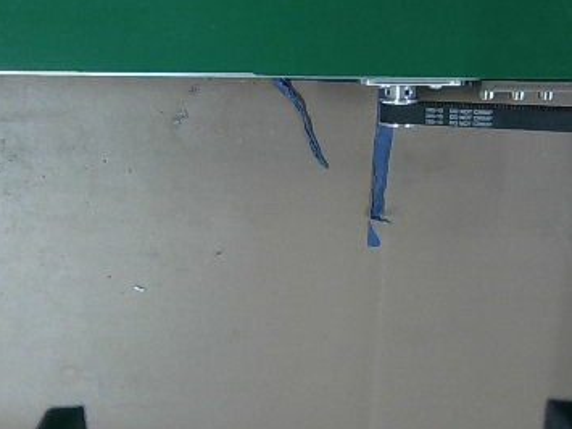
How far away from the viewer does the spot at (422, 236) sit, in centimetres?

45.1 centimetres

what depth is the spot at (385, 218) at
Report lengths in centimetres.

44.8 centimetres

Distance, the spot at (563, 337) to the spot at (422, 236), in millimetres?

107 millimetres

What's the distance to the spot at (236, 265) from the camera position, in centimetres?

45.5 centimetres

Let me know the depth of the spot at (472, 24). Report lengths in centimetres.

34.9 centimetres

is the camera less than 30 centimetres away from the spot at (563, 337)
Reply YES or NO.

NO

